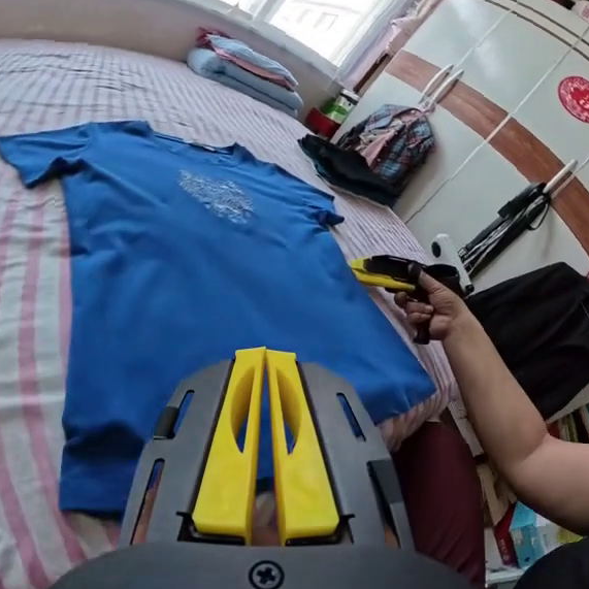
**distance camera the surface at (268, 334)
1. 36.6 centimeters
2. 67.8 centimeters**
1

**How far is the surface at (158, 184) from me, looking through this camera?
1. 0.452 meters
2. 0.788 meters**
1

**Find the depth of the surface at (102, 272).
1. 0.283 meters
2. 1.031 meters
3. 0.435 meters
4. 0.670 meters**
1

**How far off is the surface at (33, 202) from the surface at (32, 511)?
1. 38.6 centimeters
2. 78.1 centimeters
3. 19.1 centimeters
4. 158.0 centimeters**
1

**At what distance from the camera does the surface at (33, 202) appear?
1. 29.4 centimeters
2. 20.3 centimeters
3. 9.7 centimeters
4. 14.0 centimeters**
1

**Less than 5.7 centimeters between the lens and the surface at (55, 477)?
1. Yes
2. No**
2

